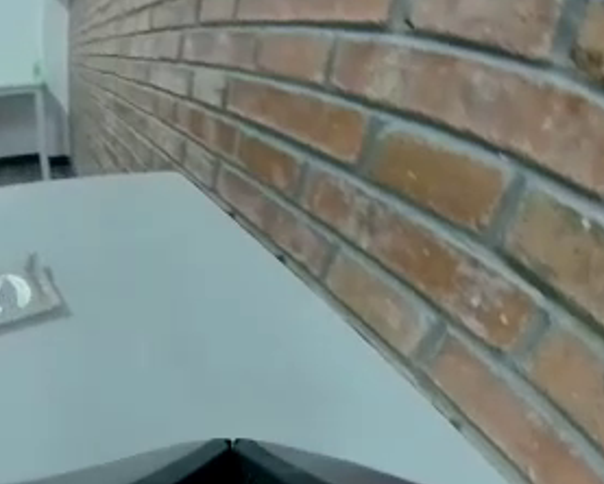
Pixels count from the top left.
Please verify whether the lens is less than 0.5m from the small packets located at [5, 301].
Yes.
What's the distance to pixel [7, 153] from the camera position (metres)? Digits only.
2.052
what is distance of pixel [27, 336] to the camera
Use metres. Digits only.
0.184
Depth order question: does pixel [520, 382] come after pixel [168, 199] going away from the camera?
No.
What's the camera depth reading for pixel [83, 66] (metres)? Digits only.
1.358
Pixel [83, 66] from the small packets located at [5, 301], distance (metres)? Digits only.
1.729
